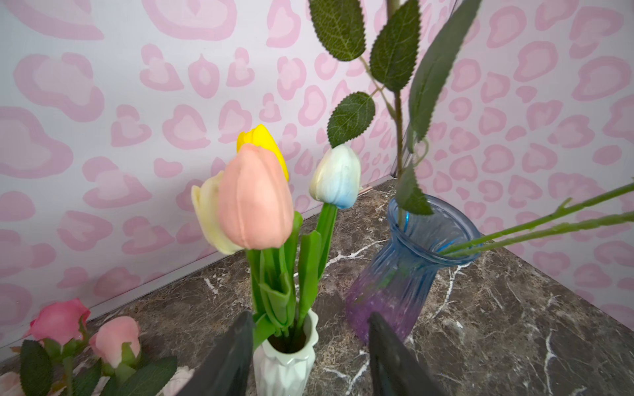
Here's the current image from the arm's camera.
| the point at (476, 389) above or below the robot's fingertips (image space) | below |
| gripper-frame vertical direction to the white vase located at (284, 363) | down |
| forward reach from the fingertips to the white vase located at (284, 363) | 0.035 meters |
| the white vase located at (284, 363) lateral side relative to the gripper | left |
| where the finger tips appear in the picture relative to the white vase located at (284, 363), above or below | above |
